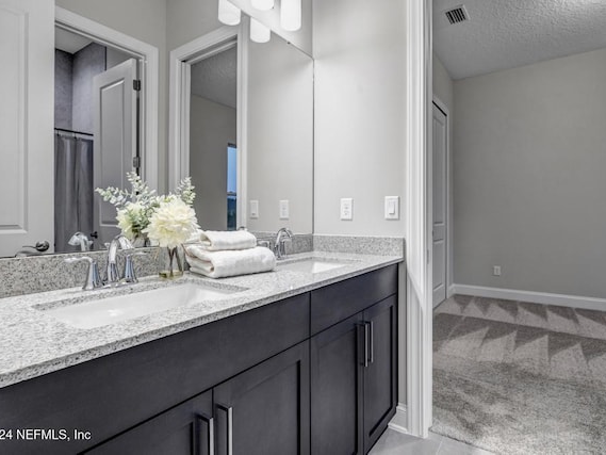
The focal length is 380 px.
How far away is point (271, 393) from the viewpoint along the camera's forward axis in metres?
1.04

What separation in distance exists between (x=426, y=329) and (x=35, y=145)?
5.65 ft

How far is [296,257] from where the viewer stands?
6.41 feet

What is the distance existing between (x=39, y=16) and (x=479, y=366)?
291 centimetres

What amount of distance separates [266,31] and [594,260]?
4029 millimetres

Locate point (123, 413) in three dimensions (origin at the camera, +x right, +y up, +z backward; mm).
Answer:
(-323, -335, -685)

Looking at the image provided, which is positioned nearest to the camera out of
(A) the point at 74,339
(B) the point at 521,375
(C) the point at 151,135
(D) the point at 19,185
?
(A) the point at 74,339

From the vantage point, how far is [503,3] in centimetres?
305

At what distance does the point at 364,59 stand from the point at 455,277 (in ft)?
11.6

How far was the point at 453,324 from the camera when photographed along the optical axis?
3.51 meters

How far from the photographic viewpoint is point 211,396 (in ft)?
2.81

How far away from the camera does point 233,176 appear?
5.78ft

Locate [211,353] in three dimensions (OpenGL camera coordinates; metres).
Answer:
(-0.21, -0.29, -0.86)

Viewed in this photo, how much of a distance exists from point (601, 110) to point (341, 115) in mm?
3377

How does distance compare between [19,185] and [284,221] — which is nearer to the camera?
[19,185]

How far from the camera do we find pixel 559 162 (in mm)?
4042

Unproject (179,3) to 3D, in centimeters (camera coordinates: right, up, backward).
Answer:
(-48, 86, -147)

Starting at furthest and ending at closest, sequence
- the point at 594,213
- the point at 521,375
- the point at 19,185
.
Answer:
the point at 594,213 > the point at 521,375 > the point at 19,185

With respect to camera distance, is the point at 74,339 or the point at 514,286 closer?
the point at 74,339

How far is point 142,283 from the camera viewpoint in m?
1.20

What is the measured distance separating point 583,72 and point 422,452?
13.7ft

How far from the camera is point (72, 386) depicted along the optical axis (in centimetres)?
62

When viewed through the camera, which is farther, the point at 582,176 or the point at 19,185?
the point at 582,176
